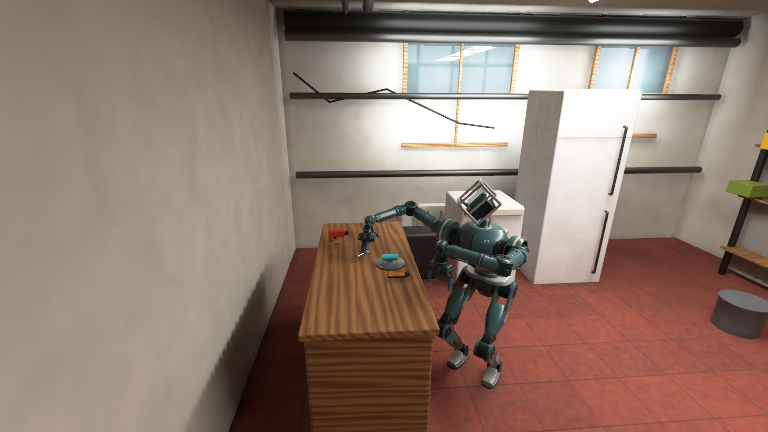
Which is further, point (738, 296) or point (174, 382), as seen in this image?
point (738, 296)

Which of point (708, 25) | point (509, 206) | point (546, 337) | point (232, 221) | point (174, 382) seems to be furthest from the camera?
point (708, 25)

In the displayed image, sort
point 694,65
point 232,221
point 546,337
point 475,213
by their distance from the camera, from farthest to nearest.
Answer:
point 694,65
point 546,337
point 232,221
point 475,213

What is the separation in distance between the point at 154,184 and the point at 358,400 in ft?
4.231

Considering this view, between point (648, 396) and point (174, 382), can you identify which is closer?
point (174, 382)

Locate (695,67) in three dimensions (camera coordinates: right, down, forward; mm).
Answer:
(3541, -1688, 4061)

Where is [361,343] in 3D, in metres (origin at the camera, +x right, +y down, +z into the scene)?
(-0.100, 0.568, 1.590)

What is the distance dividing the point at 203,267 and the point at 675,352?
10.770 ft

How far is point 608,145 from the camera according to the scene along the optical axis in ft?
10.345

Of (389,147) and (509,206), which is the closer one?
(509,206)

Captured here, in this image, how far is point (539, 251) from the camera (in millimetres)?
3453

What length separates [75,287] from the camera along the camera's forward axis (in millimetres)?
955

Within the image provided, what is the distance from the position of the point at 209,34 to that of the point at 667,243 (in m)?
5.457

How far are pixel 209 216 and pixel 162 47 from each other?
2.597ft

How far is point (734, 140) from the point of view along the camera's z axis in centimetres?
400.7

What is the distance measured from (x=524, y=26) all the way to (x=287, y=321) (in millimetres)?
3645

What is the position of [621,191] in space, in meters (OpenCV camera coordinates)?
(2.990, -0.308, 4.498)

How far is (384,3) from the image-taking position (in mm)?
3326

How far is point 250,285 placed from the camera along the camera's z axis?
2.512 m

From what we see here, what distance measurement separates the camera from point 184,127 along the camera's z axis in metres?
1.588

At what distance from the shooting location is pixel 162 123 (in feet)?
4.615

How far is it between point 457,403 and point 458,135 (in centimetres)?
283.8

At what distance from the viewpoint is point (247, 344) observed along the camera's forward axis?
2.415m
